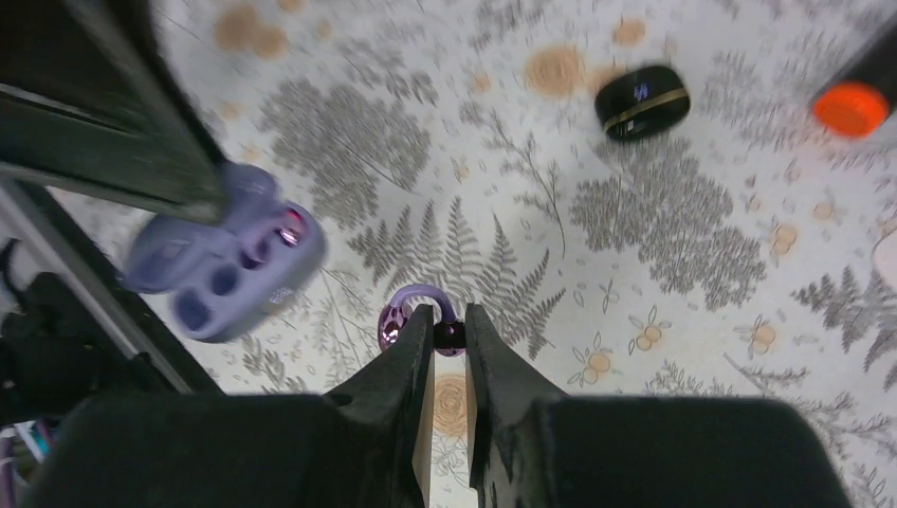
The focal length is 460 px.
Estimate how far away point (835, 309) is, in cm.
25.6
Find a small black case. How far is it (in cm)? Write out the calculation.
Pixel: (643, 103)
Edges: (630, 73), (654, 133)
Size in pixels = sqrt((654 - 630)**2 + (133 - 73)**2) = 65 px
True size ~ 4.0 cm
Distance = focal length * true size / size in pixels = 460 * 4.0 / 65 = 28.3 cm
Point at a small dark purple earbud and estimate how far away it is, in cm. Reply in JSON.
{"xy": [397, 311], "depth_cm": 14.5}
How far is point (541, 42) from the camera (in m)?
0.323
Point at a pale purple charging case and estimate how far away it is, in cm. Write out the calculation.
Pixel: (188, 259)
Edges: (171, 312), (282, 201)
Size in pixels = sqrt((282 - 171)**2 + (312 - 201)**2) = 157 px
True size ~ 5.7 cm
Distance = focal length * true size / size in pixels = 460 * 5.7 / 157 = 16.7 cm
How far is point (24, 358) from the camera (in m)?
0.322
